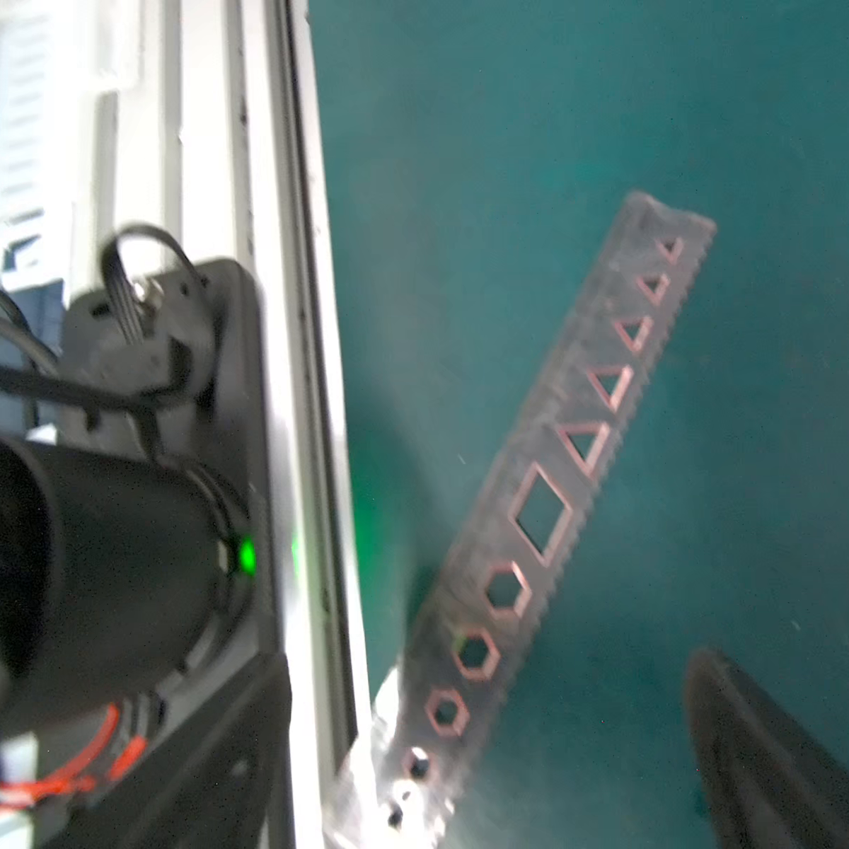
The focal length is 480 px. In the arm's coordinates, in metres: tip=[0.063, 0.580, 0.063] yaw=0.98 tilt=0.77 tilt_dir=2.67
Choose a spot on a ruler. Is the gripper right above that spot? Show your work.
Ruler: at (441, 697)
Where the gripper would land: (507, 651)
Error right in the image ~ -0.020 m
Error up in the image ~ -0.013 m
Image right, in the arm's axes = (cos(yaw), sin(yaw)) = (cos(0.98), sin(0.98)) = (0.557, 0.830)
Image up, in the arm's axes = (-sin(yaw), cos(yaw)) = (-0.830, 0.557)
Move = error right * image right + error up * image up = -0.020 * (0.557, 0.830) + (-0.013) * (-0.830, 0.557) = (0.000, -0.024) m
Goal = tip + move = (0.063, 0.580) + (0.000, -0.024) = (0.063, 0.556) m
Distance to move = sqrt(0.000**2 + (-0.024)**2) = 0.024 m
Lined up (within 0.02 m)? 0.024 >= 0.02, so no
